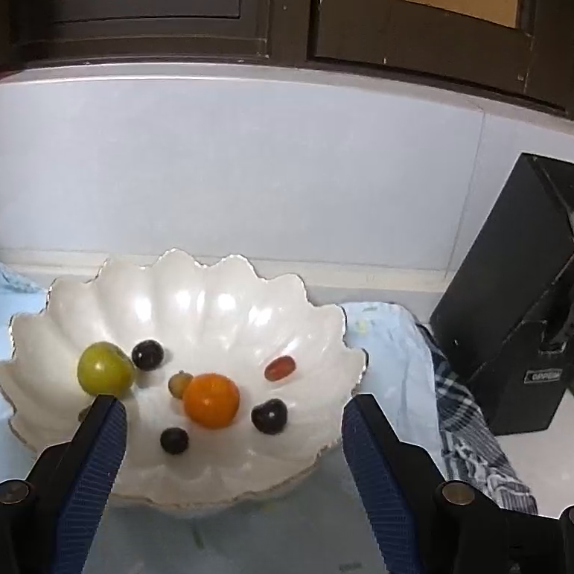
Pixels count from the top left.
Ignoring the half of the frame that the green fruit at (103, 370) is missing from, which half remains to look at, right or left?
A: left B: right
A
In which direction, right or left, would the green fruit at (103, 370) travel across the frame if it were taken away from the middle?
A: right B: left
B
